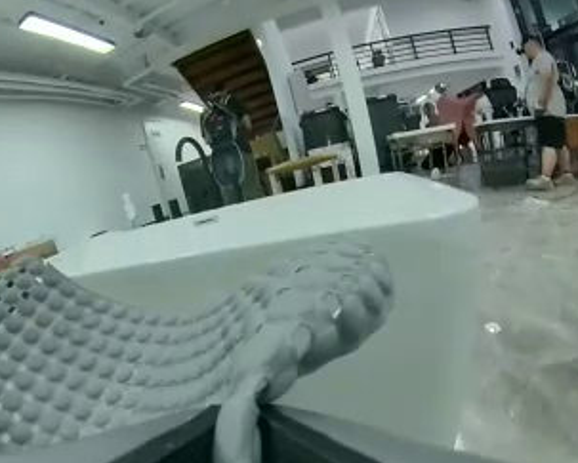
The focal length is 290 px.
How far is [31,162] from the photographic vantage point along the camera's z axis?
2658 millimetres

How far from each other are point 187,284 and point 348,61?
3543 millimetres

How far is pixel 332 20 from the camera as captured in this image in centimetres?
310.2

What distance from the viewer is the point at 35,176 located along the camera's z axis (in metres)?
2.697

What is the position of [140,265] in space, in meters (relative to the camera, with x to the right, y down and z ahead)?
(-0.238, 0.052, 0.419)

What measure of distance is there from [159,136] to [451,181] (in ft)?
16.260

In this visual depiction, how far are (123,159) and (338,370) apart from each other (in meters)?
4.976

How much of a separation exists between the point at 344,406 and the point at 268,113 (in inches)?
192.74

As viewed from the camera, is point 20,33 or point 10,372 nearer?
point 10,372

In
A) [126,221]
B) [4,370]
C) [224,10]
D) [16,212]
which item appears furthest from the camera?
[126,221]

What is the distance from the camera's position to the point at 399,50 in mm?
7511

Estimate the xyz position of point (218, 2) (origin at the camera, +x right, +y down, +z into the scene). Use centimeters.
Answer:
(-74.6, -281.0, 298.6)

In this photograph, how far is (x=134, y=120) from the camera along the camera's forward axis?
182.57 inches

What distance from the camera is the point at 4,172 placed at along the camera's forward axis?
90.95 inches

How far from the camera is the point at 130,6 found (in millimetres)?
2449

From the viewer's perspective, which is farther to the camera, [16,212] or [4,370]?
[16,212]

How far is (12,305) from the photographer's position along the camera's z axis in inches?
10.26

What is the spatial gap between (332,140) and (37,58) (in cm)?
371.0

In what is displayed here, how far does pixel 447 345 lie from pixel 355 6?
8.949 meters

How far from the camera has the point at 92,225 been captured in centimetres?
346.4

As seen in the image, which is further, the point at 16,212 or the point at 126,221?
the point at 126,221

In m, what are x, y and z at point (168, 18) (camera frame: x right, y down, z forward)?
(-1.365, -2.688, 2.963)

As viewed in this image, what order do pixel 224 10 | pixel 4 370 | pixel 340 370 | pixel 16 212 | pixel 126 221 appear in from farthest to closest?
1. pixel 126 221
2. pixel 224 10
3. pixel 16 212
4. pixel 340 370
5. pixel 4 370
